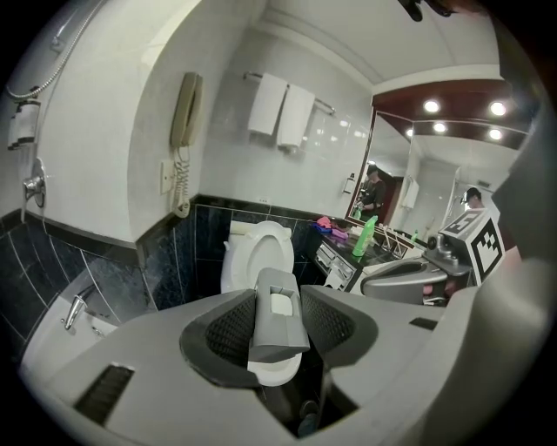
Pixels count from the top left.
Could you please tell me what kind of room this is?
A bathroom

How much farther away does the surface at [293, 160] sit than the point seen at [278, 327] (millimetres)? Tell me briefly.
Around 708 mm, I think.

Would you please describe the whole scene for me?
This is a wide-angle view of a bathroom with light upper walls and dark tiles below, with a toilet in the middle and part of a bathtub at the lower left. A corded phone is mounted on the wall, white towels hang from a rail, and a green bottle stands among other items on the counter at the right. A large mirror reflects a person in a dark cap, and the gripper's jaws fill the foreground.

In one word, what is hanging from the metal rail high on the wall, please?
Towels

